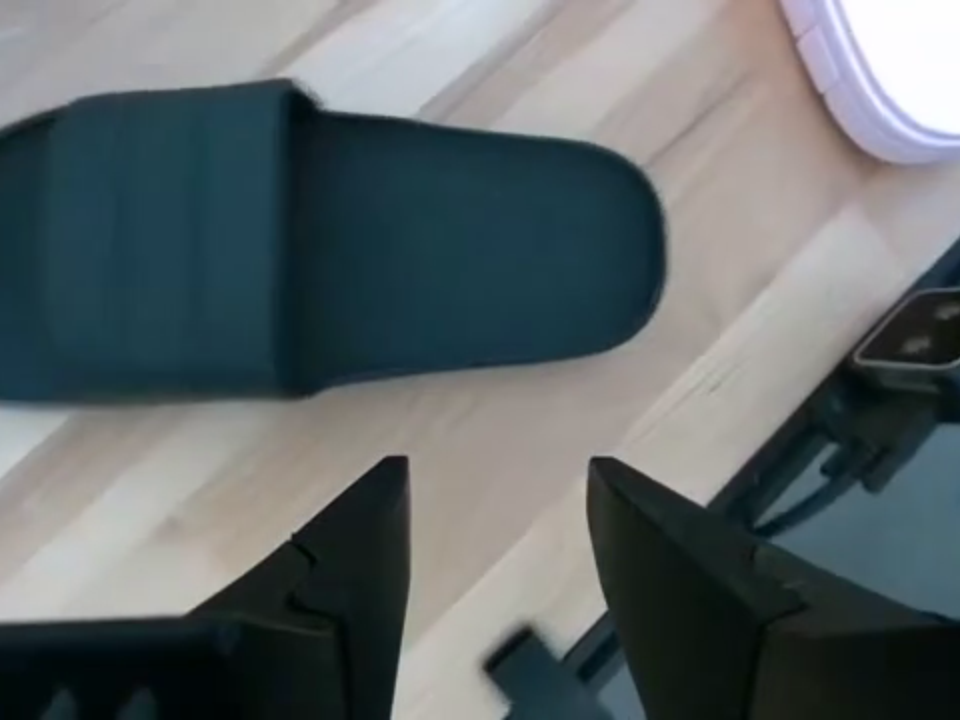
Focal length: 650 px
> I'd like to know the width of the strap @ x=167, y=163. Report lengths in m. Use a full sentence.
Measured across, the strap @ x=167, y=163 comes to 0.06 metres.
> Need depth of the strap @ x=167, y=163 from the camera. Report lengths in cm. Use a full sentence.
From where the picture was taken, the strap @ x=167, y=163 is about 17 centimetres away.
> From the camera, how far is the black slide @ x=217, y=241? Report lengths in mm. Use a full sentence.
In camera coordinates, the black slide @ x=217, y=241 has a depth of 169 millimetres.
